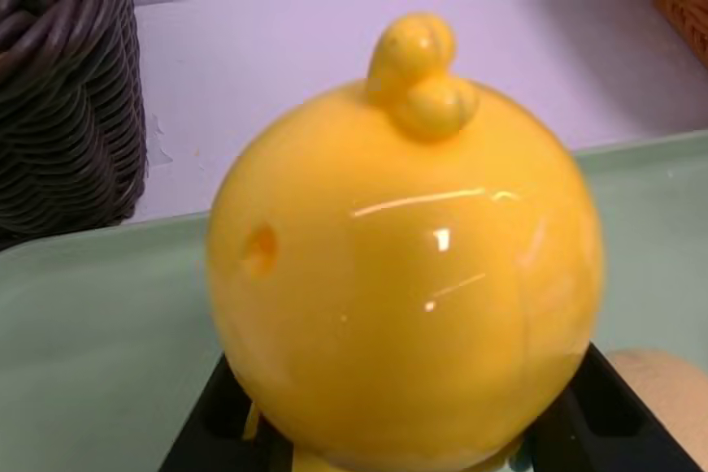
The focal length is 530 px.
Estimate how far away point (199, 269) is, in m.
0.188
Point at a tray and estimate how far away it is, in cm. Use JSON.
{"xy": [67, 348], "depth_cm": 17.3}
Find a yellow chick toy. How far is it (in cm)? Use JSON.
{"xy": [407, 265], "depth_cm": 7.1}
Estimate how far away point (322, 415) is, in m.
0.079
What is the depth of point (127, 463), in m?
0.153
